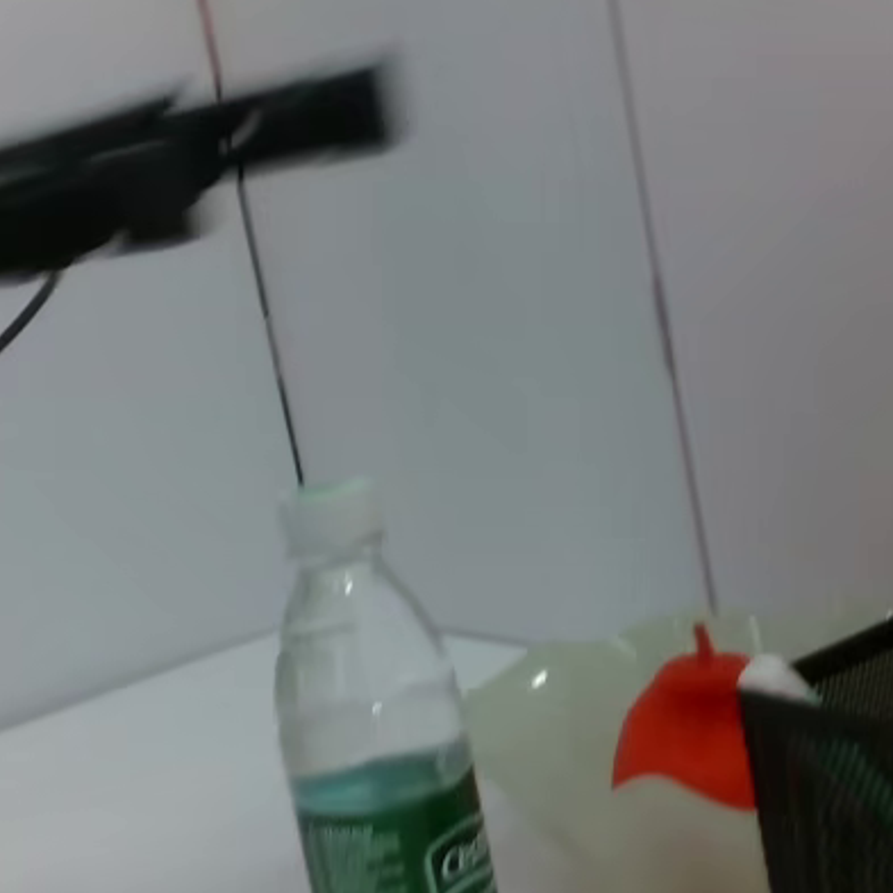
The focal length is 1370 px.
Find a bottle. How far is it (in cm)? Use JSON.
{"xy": [369, 705], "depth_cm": 41.8}
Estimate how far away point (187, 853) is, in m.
0.640
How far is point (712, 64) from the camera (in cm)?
64.3
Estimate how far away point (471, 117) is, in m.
0.789
